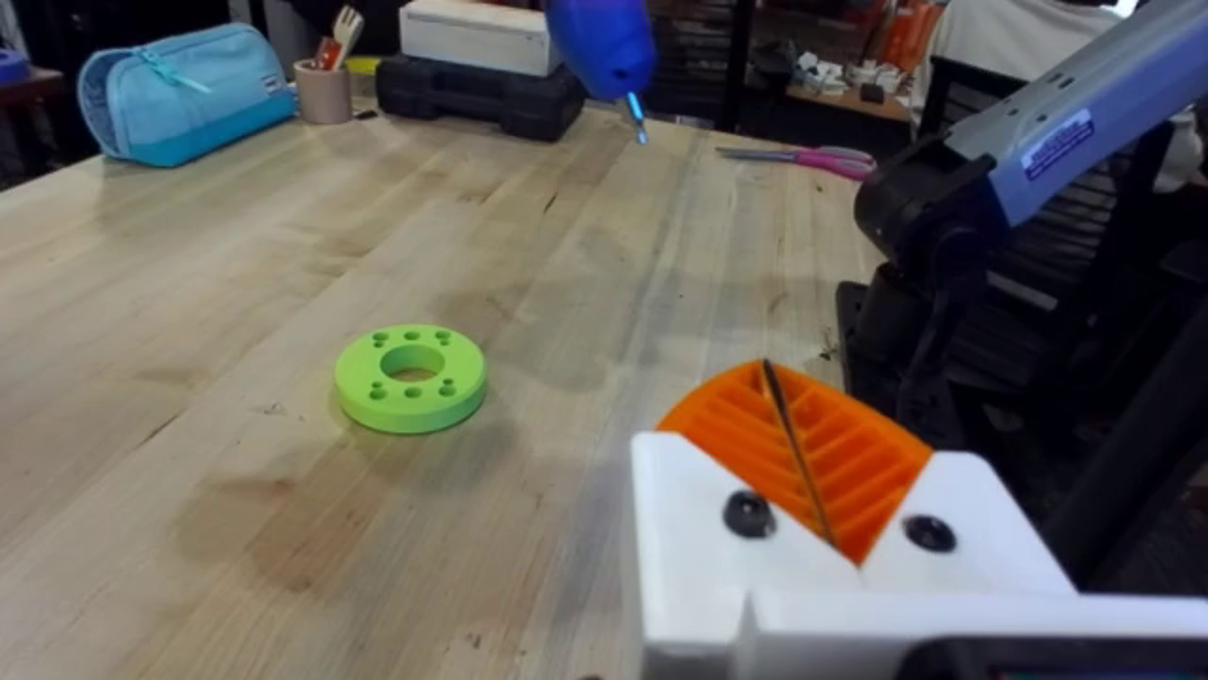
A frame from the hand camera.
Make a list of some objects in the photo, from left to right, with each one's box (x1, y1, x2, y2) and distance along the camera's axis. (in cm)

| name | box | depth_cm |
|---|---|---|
| light blue pencil case | [77, 25, 296, 168] | 64.3 |
| beige cup | [294, 60, 353, 125] | 77.9 |
| green round disc | [336, 325, 487, 434] | 42.8 |
| black plastic case | [376, 57, 585, 142] | 81.8 |
| white box | [400, 0, 561, 77] | 83.9 |
| pink scissors | [717, 147, 878, 181] | 86.2 |

